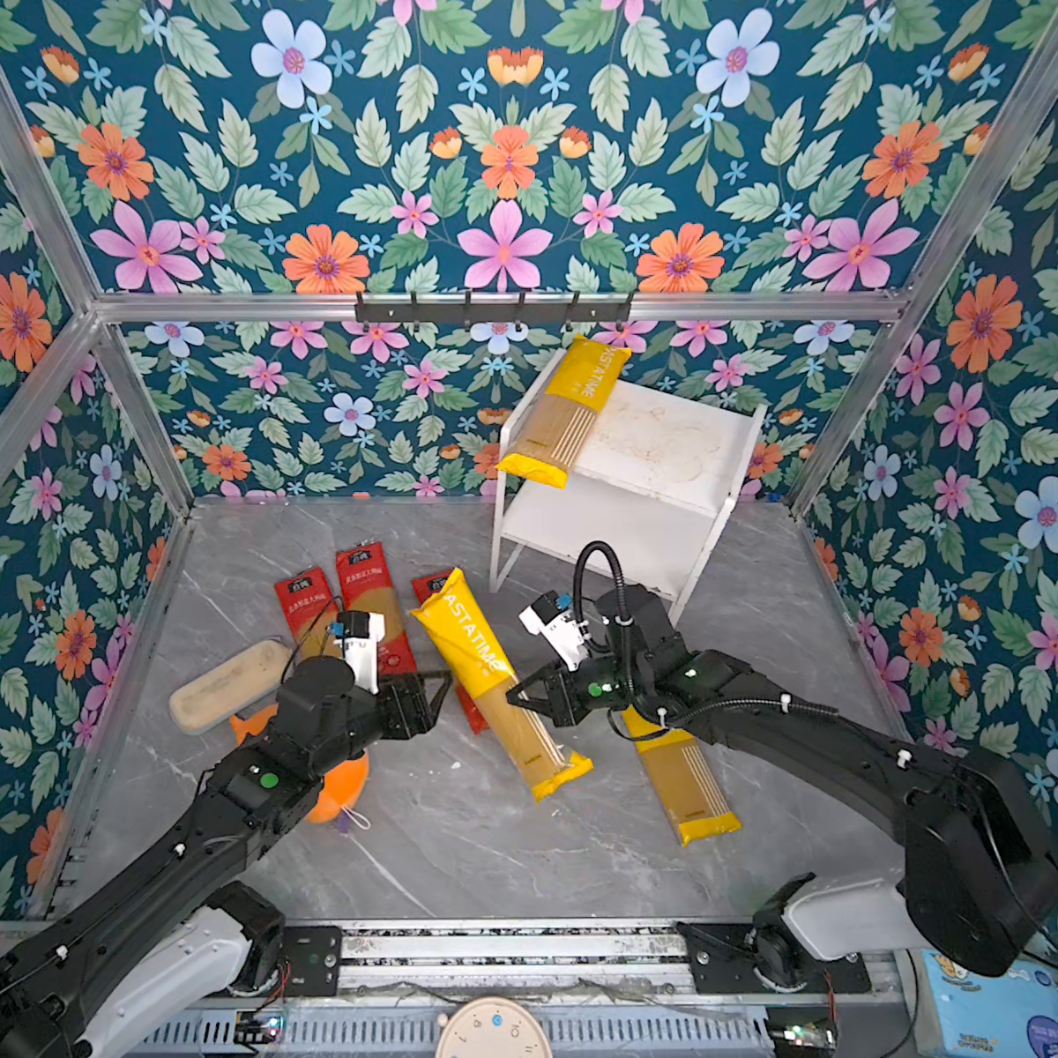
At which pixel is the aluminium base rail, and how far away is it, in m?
(396, 956), 0.773 m
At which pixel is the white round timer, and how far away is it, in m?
(486, 1026), 0.695 m
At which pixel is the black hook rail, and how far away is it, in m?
(413, 313), 0.941 m
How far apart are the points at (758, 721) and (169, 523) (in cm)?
109.7
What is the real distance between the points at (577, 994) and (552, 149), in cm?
100.4
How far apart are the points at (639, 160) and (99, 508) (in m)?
0.930
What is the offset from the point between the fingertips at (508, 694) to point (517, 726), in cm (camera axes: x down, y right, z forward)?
3.8, 1.1, -0.7
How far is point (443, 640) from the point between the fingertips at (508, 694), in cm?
10.8
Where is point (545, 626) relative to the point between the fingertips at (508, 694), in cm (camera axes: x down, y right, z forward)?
-9.0, 3.9, -5.6
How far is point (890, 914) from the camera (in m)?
0.521
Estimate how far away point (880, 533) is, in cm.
104.7
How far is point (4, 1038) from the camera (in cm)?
39.2
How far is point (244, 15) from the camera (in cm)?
69.6
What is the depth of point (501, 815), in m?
0.869
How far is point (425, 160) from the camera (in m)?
0.805
